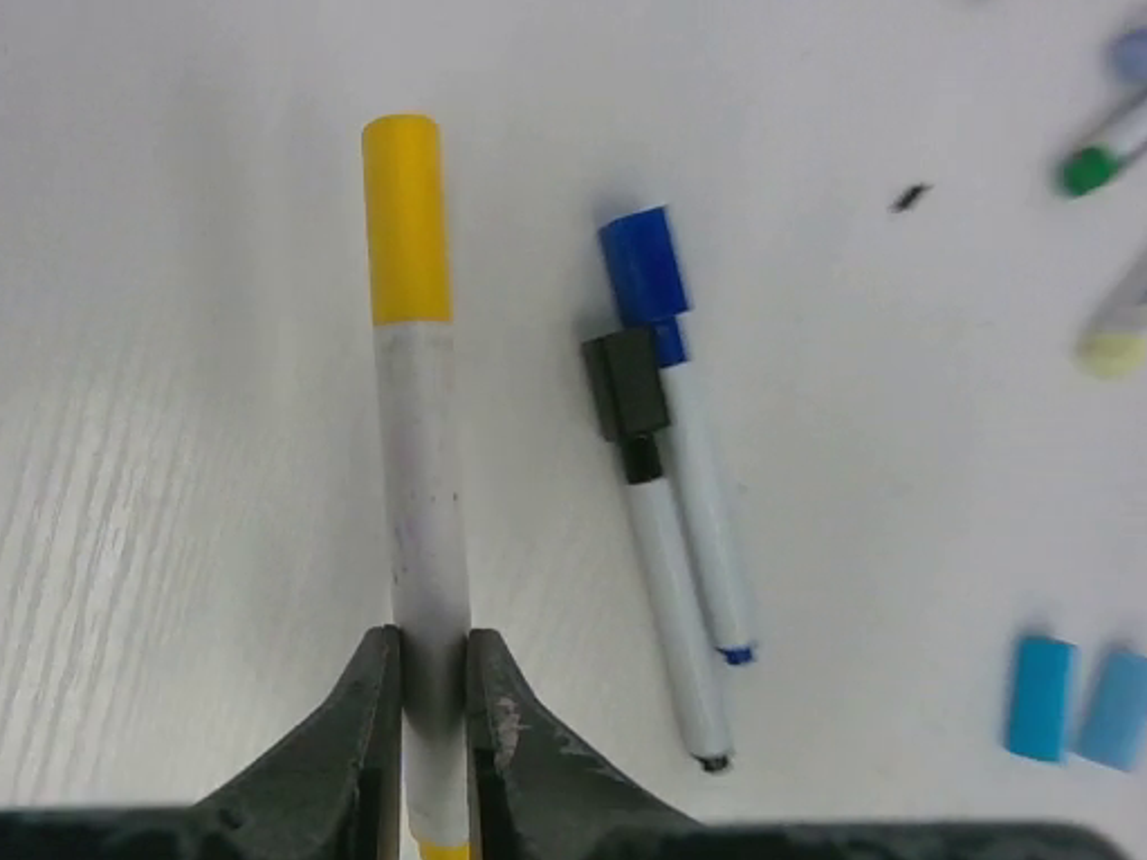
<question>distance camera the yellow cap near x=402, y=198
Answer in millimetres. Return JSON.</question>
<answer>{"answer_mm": 129}</answer>
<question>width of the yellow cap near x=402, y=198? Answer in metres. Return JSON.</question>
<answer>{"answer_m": 0.011}</answer>
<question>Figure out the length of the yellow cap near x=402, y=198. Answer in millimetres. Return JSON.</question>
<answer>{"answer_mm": 29}</answer>
